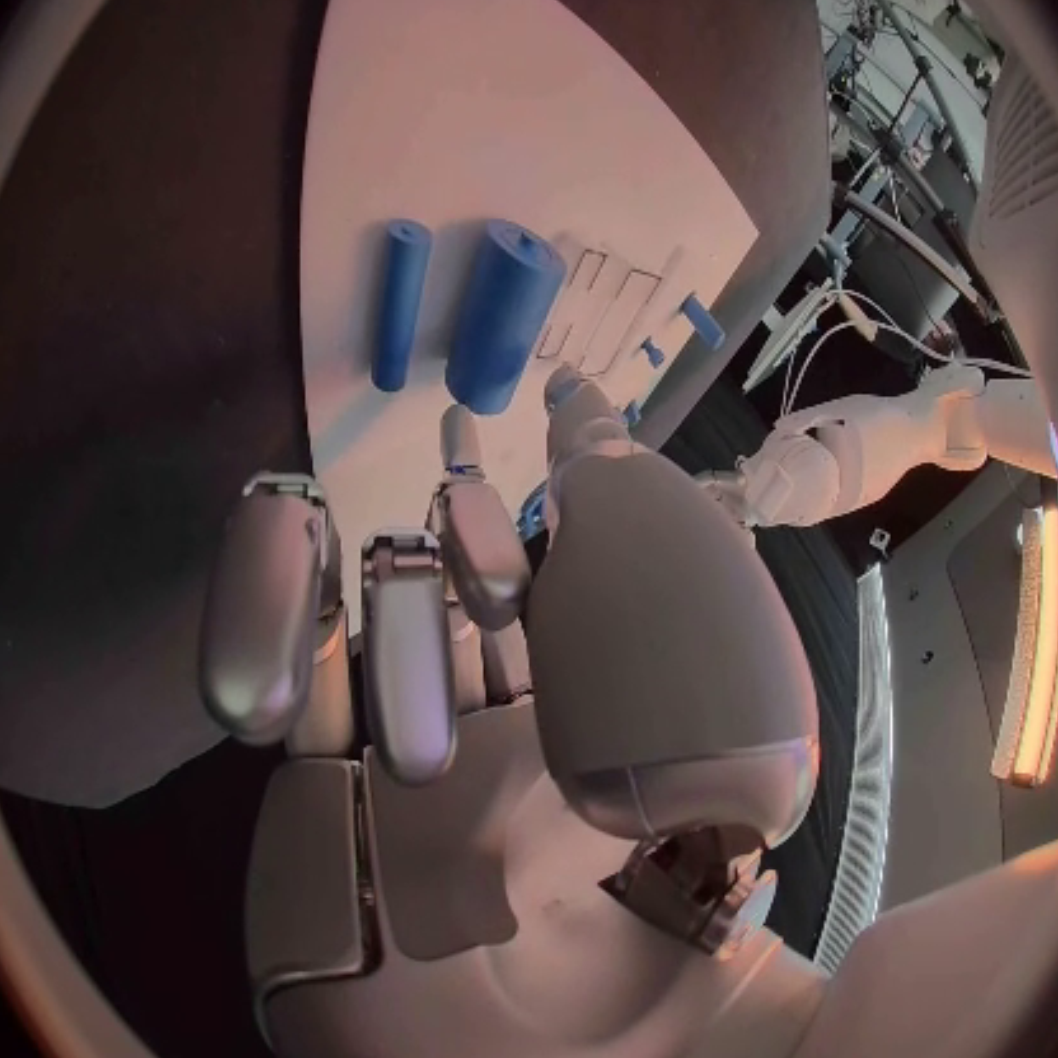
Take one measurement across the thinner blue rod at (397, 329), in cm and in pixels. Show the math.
Actual size ≈ 4.9 cm
Edges: (391, 391), (410, 222)
Size in pixels = sqrt((410 - 391)^2 + (391 - 222)^2) = 170 px
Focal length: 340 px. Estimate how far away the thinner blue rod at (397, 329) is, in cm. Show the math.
Depth = focal length * actual size / size in pixels = 340 * 4.9 / 170 = 9.8 cm
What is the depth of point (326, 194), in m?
0.07
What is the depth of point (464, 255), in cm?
11.6
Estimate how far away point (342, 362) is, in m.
0.11
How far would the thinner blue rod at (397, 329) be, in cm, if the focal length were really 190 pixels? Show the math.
Depth = focal length * actual size / size in pixels = 190 * 4.9 / 170 = 5.5 cm
